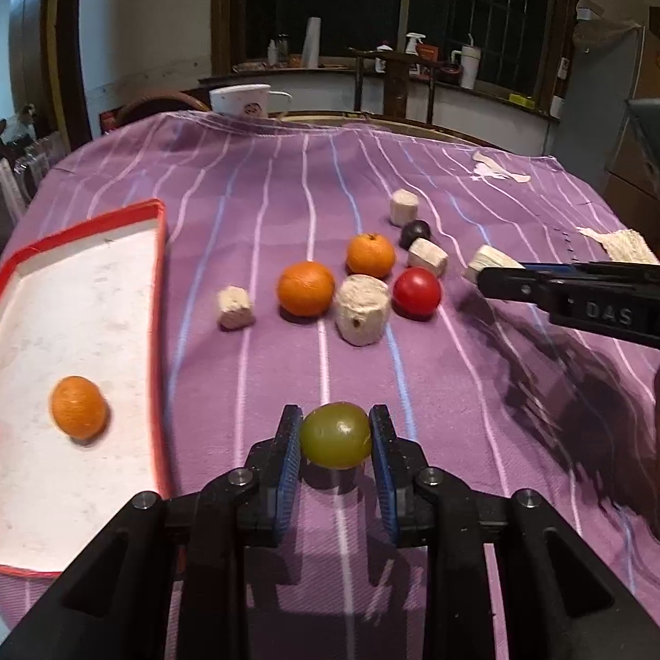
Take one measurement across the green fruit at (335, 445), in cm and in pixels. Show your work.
Actual size: about 2.4 cm
Edge pixels: (335, 402), (335, 469)
Size in pixels = 469 - 402 = 67 px
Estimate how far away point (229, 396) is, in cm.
15.9
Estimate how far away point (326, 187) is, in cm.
32.5
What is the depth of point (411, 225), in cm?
25.1
